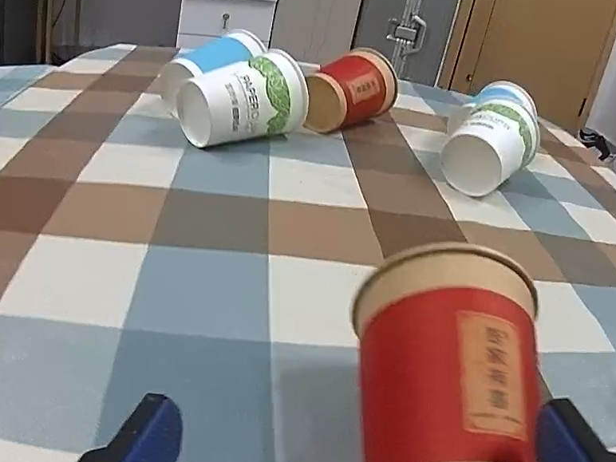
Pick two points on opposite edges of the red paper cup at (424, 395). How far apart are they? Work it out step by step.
True span ≈ 5.4 cm
Edge pixels: (360, 398), (540, 390)
Span in the image = √((540 − 360)² + (398 − 390)²) = 180 px
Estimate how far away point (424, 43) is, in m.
1.75
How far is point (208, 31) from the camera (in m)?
1.66
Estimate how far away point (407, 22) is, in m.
1.70
